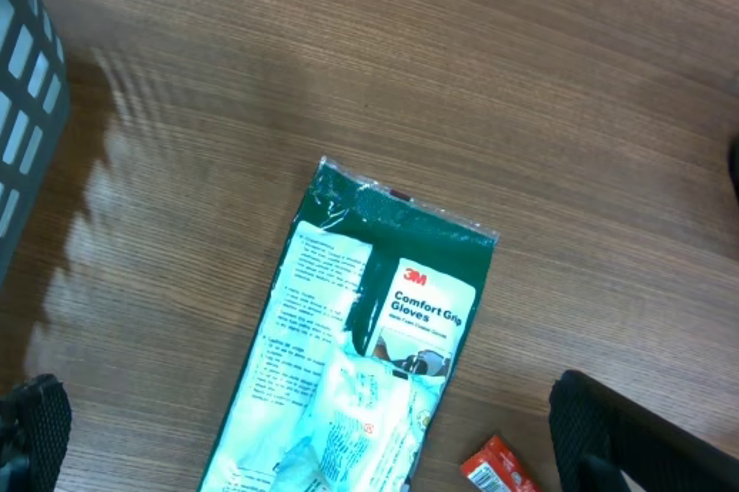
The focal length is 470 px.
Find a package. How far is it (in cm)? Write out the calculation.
Position in the image: (377, 284)
Edge pixels: (260, 323), (444, 388)
Apparent span = sqrt((444 - 260)^2 + (388 - 323)^2) = 195 px
Physical span ≈ 12.5 cm
Distance from the camera = focal length * physical span / apparent span = 470 * 12.5 / 195 = 30.1 cm
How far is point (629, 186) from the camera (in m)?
0.352
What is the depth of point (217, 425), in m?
0.292
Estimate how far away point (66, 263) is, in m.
0.291
